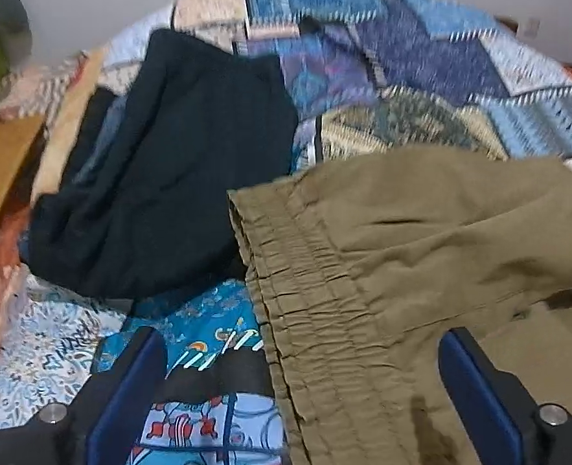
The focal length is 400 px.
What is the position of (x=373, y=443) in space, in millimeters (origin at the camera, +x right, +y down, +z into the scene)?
(33, 81, 135)

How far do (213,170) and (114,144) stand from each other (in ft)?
0.346

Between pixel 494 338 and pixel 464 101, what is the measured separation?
400 mm

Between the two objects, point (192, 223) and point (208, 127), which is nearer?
point (192, 223)

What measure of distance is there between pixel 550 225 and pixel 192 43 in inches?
16.45

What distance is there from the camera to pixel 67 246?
1.036 ft

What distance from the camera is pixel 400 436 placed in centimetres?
13.6

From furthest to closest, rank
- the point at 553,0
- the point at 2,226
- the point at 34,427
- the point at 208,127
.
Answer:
1. the point at 553,0
2. the point at 2,226
3. the point at 208,127
4. the point at 34,427

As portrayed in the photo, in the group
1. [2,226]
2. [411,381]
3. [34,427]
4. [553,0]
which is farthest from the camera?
[553,0]

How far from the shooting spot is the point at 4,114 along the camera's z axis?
66.7cm

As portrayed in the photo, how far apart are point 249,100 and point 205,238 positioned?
18.8cm

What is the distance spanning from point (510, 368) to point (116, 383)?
161mm

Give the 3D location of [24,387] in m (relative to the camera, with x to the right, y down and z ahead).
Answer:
(-0.226, 0.133, 0.270)

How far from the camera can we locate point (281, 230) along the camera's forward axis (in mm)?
264

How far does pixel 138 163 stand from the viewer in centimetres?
37.0

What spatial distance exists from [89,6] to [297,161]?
135.7 cm

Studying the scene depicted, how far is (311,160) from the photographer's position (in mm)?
361

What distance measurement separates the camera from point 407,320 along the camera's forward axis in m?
0.185

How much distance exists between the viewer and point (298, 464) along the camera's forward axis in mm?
133

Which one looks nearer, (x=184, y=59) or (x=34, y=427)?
(x=34, y=427)

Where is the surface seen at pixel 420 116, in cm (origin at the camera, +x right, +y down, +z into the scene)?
(14.2, -12.2, 39.2)

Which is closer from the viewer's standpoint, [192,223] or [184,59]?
[192,223]

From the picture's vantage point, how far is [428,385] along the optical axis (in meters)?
0.154
